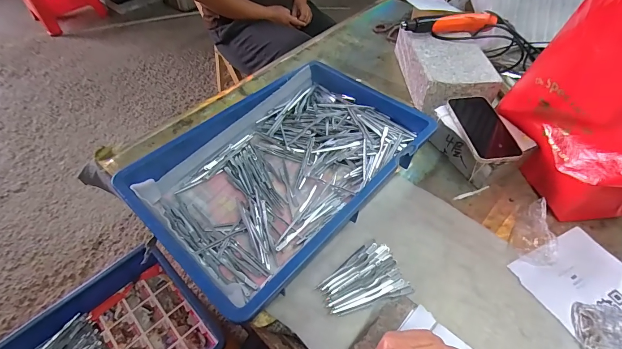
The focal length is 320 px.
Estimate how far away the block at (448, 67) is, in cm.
68.2
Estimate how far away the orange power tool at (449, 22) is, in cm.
67.9
